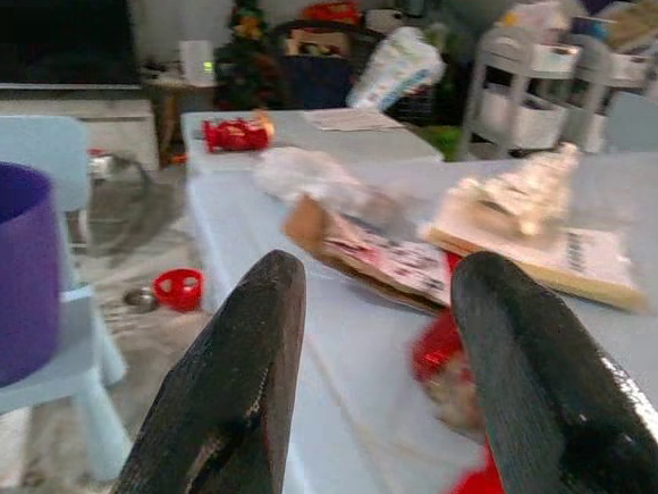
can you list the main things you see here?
tables, blue chair, purple container, cardboard, plastic bags, red items, cart, tv
In three-dimensional space, how far apart are the red wrapper at pixel (x=454, y=368) and point (x=446, y=451)?
About 4.1 cm apart.
Give me the depth of point (x=514, y=349).
7.0 cm from the camera.
what is distance of point (x=446, y=451) to the camera
I'd say 21.5 cm.
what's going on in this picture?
a dark two-fingered gripper reaches over a cluttered light-colored table in a messy room, with a chair and a cart around it.
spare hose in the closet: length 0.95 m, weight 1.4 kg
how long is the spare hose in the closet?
0.95 m
How far from the camera would you say point (x=25, y=415) is?
It's roughly 104.6 cm from the lens.
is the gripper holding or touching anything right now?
it doesn't look like it's holding anything
